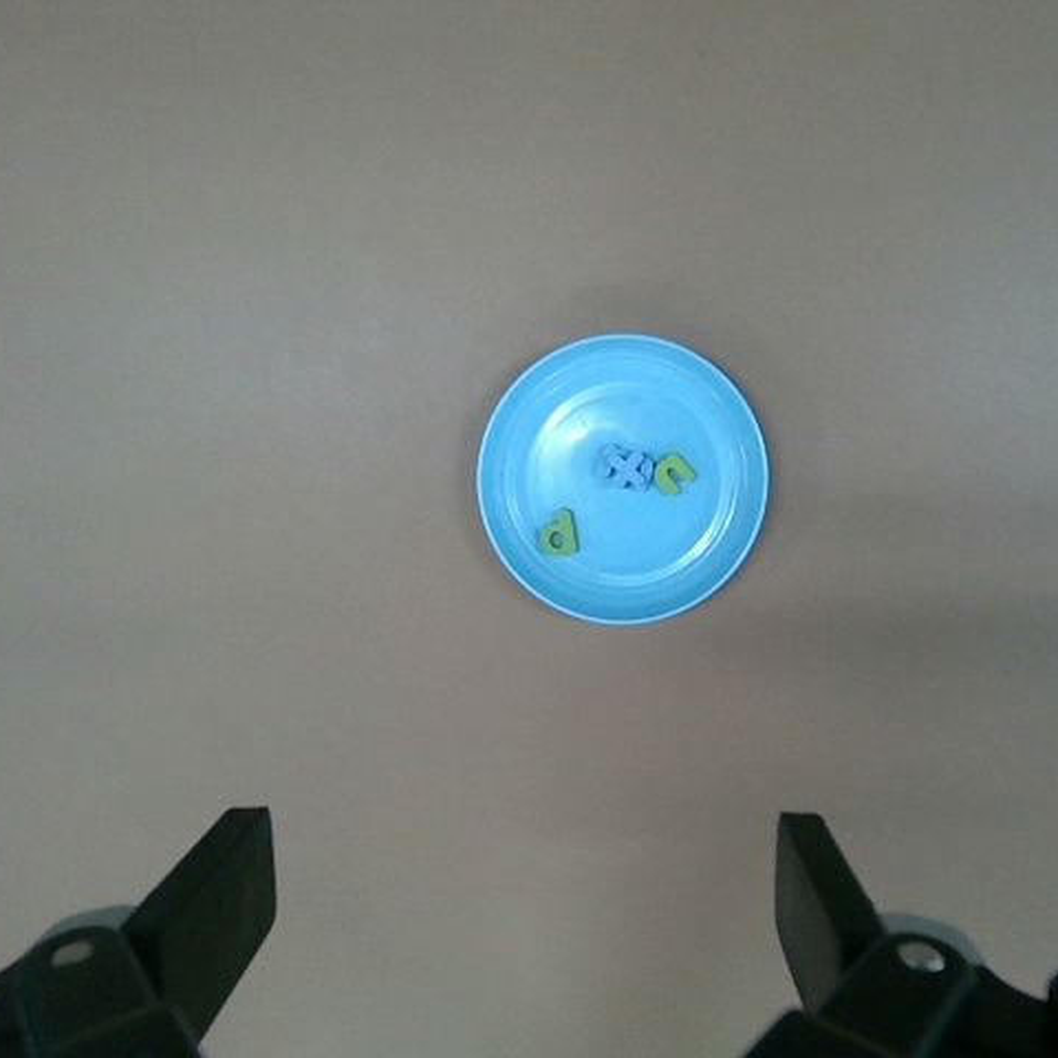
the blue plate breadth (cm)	20
